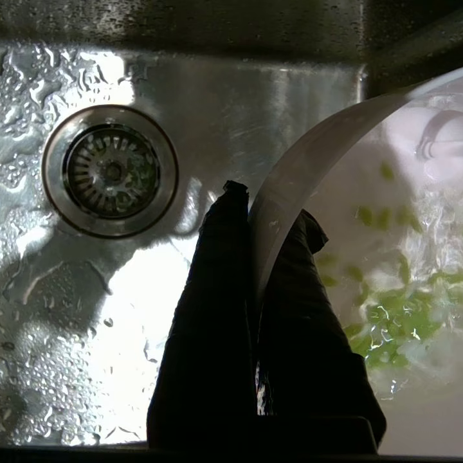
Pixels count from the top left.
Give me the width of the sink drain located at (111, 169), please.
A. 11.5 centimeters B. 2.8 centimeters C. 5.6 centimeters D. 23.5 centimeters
A. 11.5 centimeters
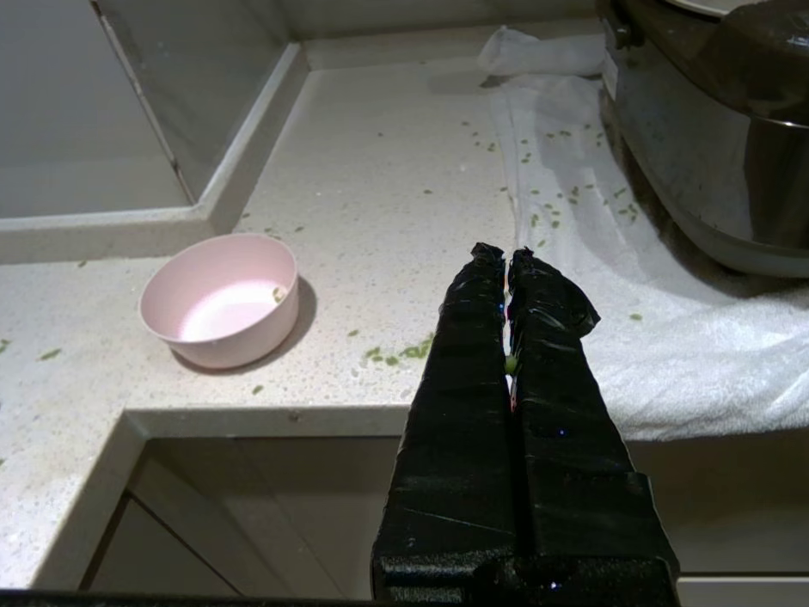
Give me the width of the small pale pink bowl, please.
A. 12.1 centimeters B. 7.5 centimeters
A. 12.1 centimeters
